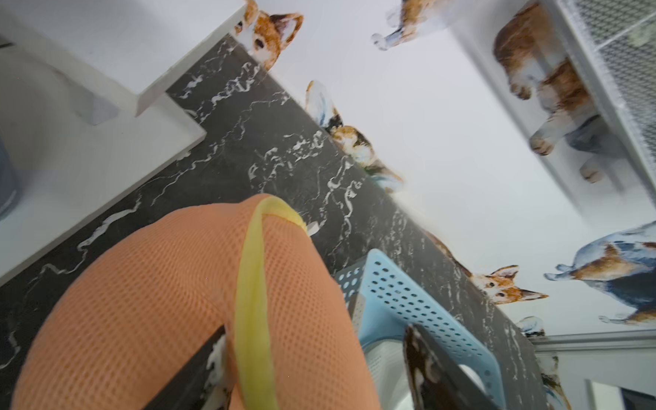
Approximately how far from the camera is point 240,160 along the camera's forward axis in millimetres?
339

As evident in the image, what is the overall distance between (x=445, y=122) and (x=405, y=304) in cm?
30.3

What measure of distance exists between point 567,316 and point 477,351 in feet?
1.60

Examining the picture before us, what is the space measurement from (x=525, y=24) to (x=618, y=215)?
390 mm

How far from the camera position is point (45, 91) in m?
0.22

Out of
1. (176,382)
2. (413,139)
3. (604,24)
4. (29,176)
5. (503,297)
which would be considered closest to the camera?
(176,382)

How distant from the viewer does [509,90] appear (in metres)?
0.39

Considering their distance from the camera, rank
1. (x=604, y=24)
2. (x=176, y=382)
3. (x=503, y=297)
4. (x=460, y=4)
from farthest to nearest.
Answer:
(x=503, y=297) → (x=460, y=4) → (x=604, y=24) → (x=176, y=382)

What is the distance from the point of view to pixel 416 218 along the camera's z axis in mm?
609

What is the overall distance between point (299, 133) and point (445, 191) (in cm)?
33.2

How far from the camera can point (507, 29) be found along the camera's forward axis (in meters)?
0.34

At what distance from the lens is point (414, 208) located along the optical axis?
0.59 meters

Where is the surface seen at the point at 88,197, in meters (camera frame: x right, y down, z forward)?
(-0.206, -0.006, 0.209)

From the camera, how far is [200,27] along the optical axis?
163 millimetres

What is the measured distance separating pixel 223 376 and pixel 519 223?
63.8 cm

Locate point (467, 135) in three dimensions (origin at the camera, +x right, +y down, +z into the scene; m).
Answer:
(0.250, -0.119, 0.450)

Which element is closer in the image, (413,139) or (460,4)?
(460,4)

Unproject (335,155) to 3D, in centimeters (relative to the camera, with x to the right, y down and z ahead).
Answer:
(1.4, -9.2, 48.5)

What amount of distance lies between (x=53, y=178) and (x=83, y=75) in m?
0.14

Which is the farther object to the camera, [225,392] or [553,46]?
[553,46]

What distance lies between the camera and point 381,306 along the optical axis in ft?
1.21

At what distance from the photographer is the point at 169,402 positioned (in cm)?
6.1

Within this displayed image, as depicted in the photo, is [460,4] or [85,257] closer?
[85,257]
